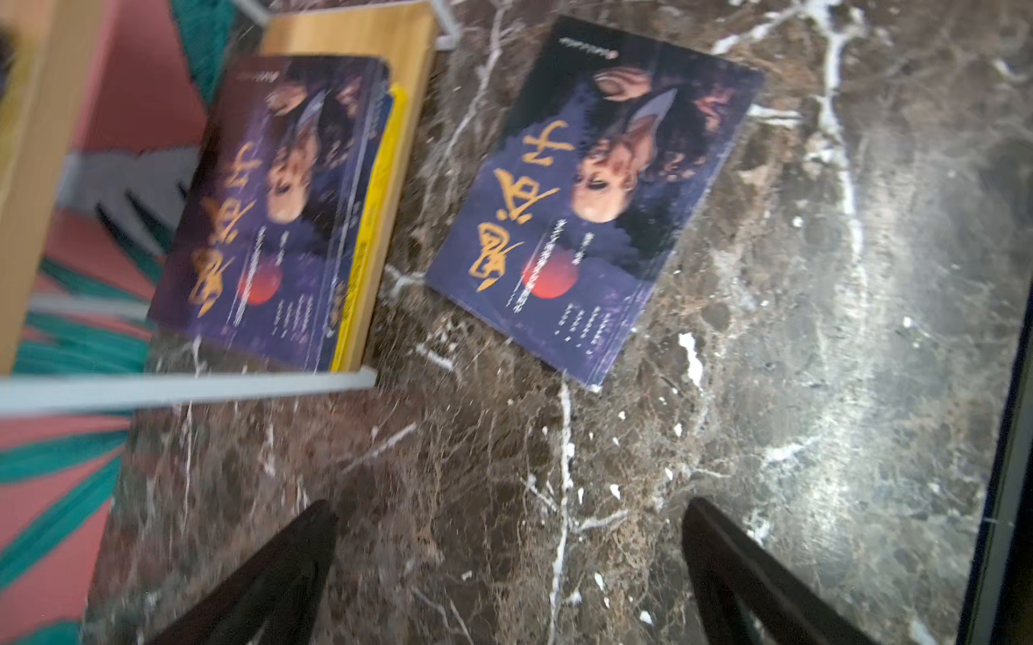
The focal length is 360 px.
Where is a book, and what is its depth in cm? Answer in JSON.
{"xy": [600, 166], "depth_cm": 24.8}
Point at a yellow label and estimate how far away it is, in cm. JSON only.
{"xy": [367, 236], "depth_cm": 27.4}
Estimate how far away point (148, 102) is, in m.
0.41
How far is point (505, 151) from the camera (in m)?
0.27
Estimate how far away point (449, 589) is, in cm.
26.9
